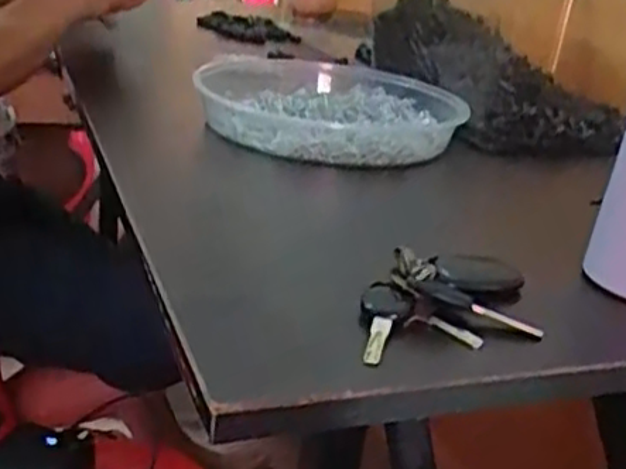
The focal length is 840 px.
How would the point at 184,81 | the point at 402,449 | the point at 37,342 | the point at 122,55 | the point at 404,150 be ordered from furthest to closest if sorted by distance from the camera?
1. the point at 184,81
2. the point at 122,55
3. the point at 37,342
4. the point at 404,150
5. the point at 402,449

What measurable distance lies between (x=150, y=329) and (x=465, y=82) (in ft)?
1.394

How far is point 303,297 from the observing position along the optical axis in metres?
0.856

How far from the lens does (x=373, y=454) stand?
61.3cm

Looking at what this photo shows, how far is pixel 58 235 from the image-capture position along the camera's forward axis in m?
0.899

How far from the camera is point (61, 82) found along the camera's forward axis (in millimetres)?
1498

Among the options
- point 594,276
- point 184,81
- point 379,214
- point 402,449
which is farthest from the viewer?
point 184,81

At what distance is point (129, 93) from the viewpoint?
1.187 meters

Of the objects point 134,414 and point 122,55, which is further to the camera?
point 122,55

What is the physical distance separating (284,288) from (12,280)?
27.4 cm

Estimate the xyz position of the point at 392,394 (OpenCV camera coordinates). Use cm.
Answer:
(3.5, 7.0, 36.7)

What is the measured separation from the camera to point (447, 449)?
0.622 meters

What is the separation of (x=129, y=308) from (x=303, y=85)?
12.01 inches

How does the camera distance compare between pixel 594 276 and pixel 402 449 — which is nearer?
pixel 594 276

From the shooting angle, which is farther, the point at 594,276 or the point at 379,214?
the point at 379,214

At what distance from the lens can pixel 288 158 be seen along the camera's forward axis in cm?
68.2

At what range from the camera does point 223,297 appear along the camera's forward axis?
0.855 meters

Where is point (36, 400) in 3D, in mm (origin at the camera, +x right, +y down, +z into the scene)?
(-294, 176, 898)

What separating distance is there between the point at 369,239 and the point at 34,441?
345mm

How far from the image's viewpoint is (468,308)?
1.421 ft

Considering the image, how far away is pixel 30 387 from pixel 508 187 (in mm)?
534

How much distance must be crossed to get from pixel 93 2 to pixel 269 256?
36.3 centimetres

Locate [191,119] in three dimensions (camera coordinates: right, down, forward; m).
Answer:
(-0.194, -0.184, 1.349)
